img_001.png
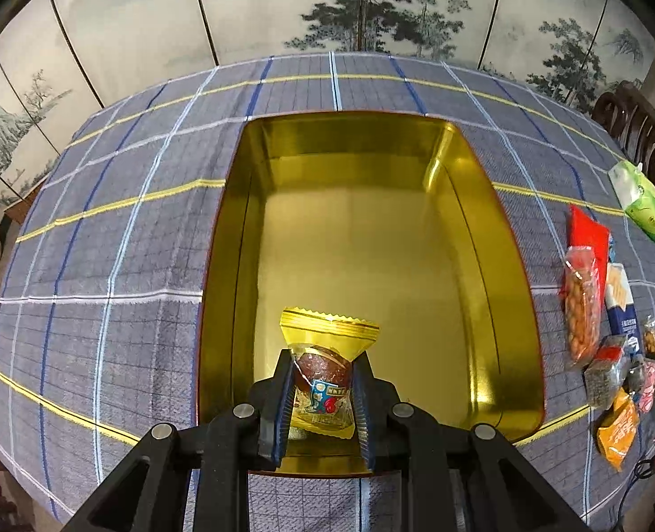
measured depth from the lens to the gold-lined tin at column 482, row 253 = 17.9 cm.
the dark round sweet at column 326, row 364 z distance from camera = 11.2 cm.
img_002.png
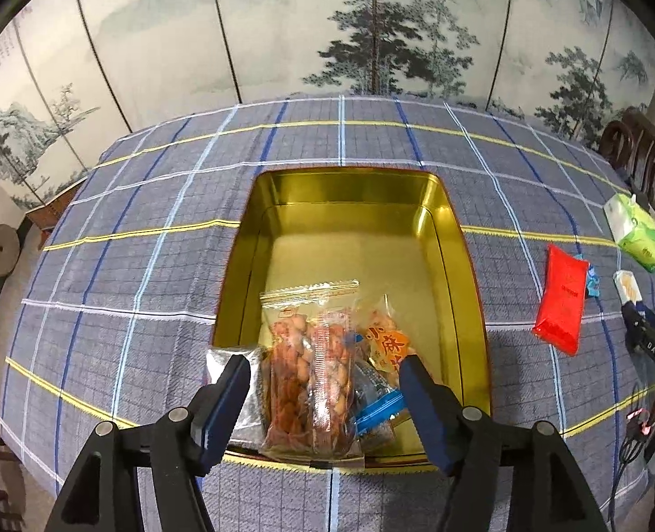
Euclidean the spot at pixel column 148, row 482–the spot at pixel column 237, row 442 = 12.4 cm.
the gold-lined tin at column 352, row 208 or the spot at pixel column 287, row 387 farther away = The gold-lined tin at column 352, row 208.
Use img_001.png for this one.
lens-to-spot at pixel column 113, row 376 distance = 15.0 cm.
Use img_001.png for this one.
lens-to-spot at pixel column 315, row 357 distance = 11.3 cm.
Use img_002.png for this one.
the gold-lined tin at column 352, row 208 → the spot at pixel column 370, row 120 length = 21.2 cm.
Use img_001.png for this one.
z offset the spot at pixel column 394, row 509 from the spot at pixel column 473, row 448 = 5.6 cm.
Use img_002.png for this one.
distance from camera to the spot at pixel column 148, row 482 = 13.7 cm.
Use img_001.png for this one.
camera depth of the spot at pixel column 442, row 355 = 15.8 cm.
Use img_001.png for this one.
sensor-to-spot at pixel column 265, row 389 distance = 9.0 cm.
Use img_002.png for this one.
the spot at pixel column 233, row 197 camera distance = 30.3 cm.
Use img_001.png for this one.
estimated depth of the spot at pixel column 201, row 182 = 23.0 cm.
